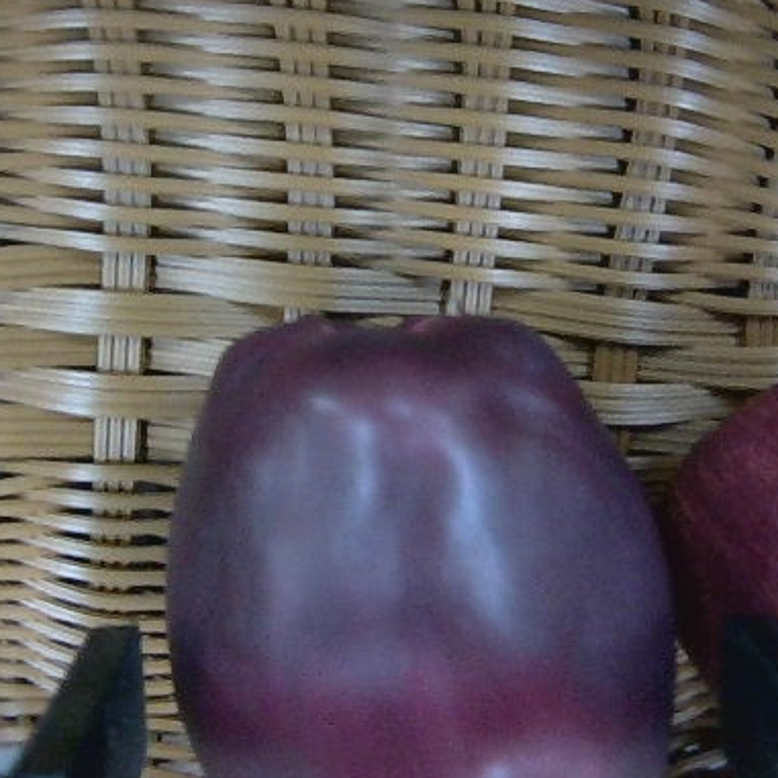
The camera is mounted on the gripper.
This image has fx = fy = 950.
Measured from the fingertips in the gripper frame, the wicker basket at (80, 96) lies 6.1 cm left, 9.2 cm up and 1.9 cm forward.
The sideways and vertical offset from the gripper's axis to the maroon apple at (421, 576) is 0.3 cm left and 2.5 cm up.
